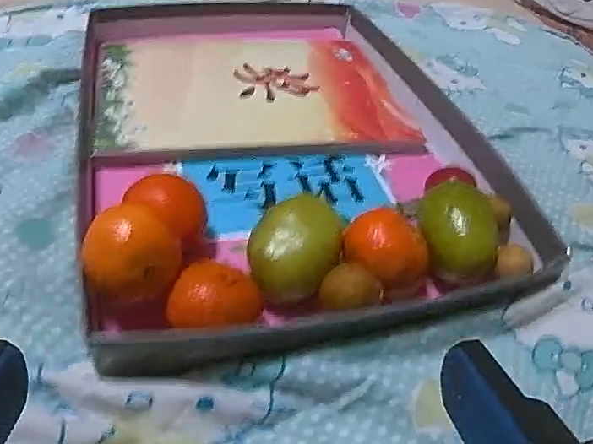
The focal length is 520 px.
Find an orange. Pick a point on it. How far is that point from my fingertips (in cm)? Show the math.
Where the fingertips would meet: at (237, 332), depth ≈ 13.1 cm
Orange: at (133, 256), depth ≈ 18.6 cm
Forward = object depth − fingertip depth = 18.6 − 13.1 = 5.5 cm
Right of the fingertips ≈ -3.8 cm
Down from the fingertips ≈ -1.3 cm
Total distance = √(forward² + right² + down²) = √(5.5² + (-3.8)² + (-1.3)²) = 6.8 cm
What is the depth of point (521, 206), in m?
0.255
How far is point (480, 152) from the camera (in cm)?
29.1
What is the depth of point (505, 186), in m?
0.268
